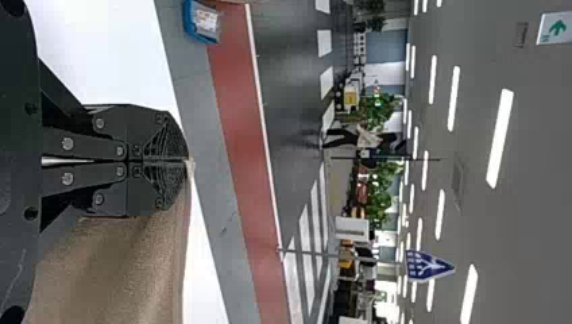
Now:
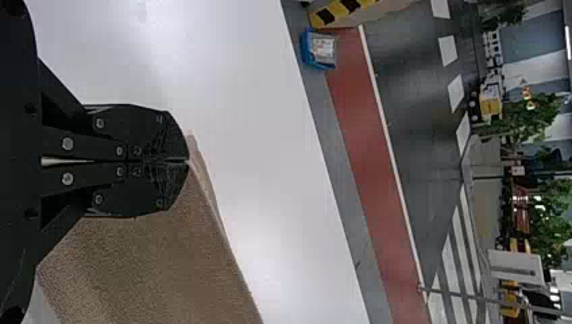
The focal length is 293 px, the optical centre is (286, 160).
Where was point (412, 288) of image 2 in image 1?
[271, 249]
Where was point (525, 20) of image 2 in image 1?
[384, 31]
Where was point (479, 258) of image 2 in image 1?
[328, 223]
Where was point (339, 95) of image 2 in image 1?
[219, 70]
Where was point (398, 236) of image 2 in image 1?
[263, 206]
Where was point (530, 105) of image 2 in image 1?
[377, 102]
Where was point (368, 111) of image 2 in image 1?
[247, 89]
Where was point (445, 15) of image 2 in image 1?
[326, 10]
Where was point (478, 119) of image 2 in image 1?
[341, 108]
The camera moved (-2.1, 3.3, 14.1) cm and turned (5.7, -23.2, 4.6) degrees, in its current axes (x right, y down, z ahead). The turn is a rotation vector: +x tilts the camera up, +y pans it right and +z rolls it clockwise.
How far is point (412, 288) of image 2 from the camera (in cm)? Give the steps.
Match in image 1: (271, 249)
Lens distortion: small
Without the rotation = (271, 249) rotated by (-5.7, 23.2, -4.6) degrees = (406, 286)
Shift in x = 406 - 412 = -6 px, too small to triangulate
Depth by eye ≈ 308.4 cm
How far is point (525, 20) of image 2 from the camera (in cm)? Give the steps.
Match in image 1: (384, 31)
Lens distortion: small
Without the rotation = (384, 31) rotated by (-5.7, 23.2, -4.6) degrees = (524, 23)
Shift in y = 23 - 20 = 3 px, too small to triangulate
Depth by eye ≈ 1152.1 cm
